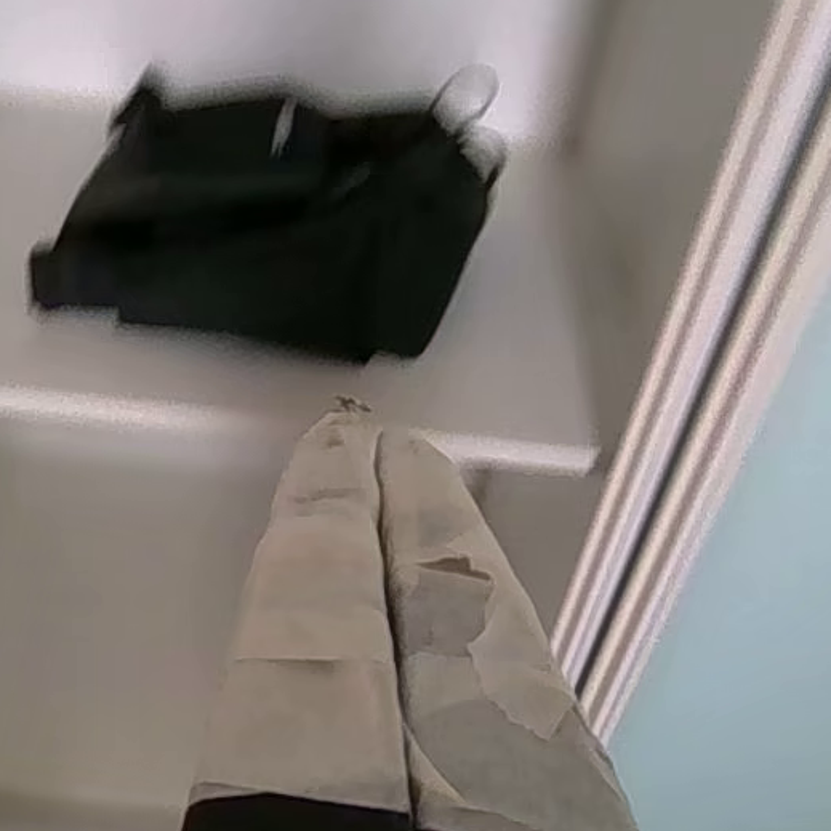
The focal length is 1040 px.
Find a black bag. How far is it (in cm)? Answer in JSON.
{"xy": [277, 216], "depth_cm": 69.7}
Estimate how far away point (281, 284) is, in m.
0.64
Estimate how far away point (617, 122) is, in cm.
86.3
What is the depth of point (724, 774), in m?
0.66
